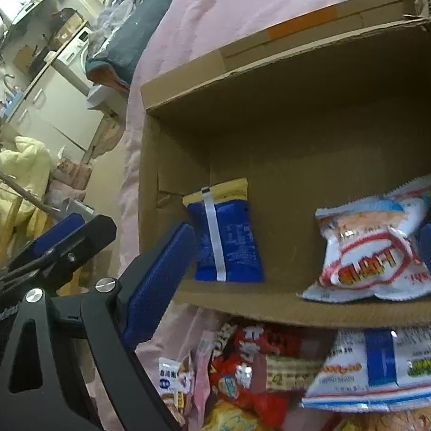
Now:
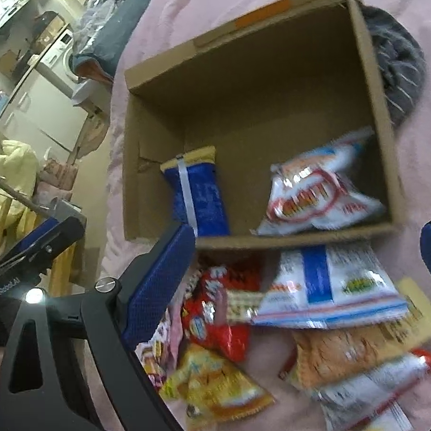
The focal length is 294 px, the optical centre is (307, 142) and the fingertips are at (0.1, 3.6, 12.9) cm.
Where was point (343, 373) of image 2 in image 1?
out of view
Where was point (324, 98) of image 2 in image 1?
[381, 133]
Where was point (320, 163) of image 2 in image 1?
[388, 224]
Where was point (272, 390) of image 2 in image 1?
out of view
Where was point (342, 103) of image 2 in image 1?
[404, 141]
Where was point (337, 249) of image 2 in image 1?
[405, 328]
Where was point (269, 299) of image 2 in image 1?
[322, 379]
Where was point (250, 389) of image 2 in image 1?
out of view
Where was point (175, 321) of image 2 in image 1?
[200, 373]
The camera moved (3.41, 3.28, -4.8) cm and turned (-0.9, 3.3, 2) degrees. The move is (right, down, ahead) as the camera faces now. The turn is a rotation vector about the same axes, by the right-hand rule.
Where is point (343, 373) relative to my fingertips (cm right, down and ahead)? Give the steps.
In image 1: out of view, so can't triangulate
Depth by eye ~ 15.0 cm
Right of the camera ~ 2.4 cm
Down from the camera ~ 15.4 cm
From the fingertips = (right, down, depth) - fingertips = (2.4, 15.4, 15.0) - (0.1, 3.6, 12.9) = (2.3, 11.8, 2.1) cm
Would closing now pinch that exact spot? no
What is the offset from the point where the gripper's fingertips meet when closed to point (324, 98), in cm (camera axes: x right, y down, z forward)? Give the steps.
In image 1: (381, 133)
Lens distortion: small
With the camera's turn undone = (381, 133) rotated by (0.9, -3.3, -2) degrees = (363, 126)
Shift in x = 363 - 324 = 39 px
Pixels from centre = 363 - 307 = 56 px
Depth = (focal length * move right - pixels from centre * move ahead) / shift = (294 * 3.41 - 56 * (-4.8)) / 39 = (1002.54 - (-268.8)) / 39 = 1271.34 / 39 = 32.6 cm
Right of the camera = (x - centre x) * depth / focal length = (324 - 307) * 32.6 / 294 = 1.9 cm
Down from the camera = (y - centre y) * depth / focal length = (98 - 142) * 32.6 / 294 = -4.9 cm
From the fingertips = (right, down, depth) - fingertips = (1.9, -4.9, 32.6) - (0.1, 3.6, 12.9) = (1.8, -8.5, 19.7) cm
Would closing now pinch that exact spot? no
